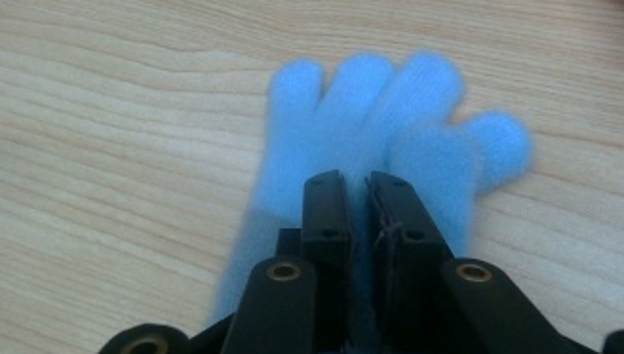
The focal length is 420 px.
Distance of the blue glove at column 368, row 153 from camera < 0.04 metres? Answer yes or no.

No

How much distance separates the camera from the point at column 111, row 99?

0.152 metres

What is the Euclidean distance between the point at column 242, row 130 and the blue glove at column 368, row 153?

0.050 metres

